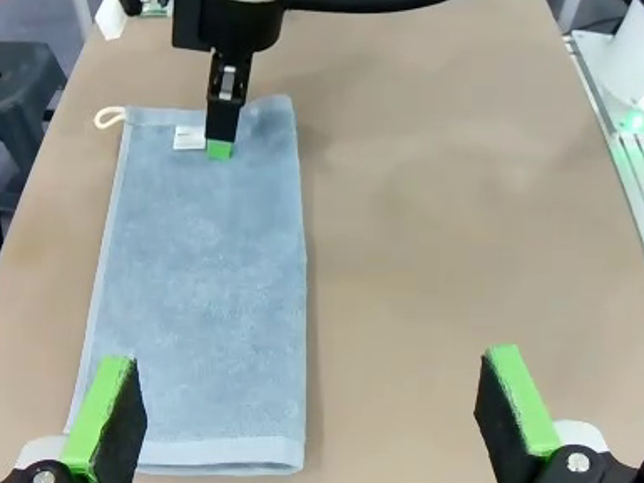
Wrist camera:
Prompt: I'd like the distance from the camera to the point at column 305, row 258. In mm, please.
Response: About 511 millimetres

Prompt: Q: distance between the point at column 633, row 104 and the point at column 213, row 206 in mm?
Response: About 662 millimetres

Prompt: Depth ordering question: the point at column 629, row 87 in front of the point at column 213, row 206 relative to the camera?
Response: Nope

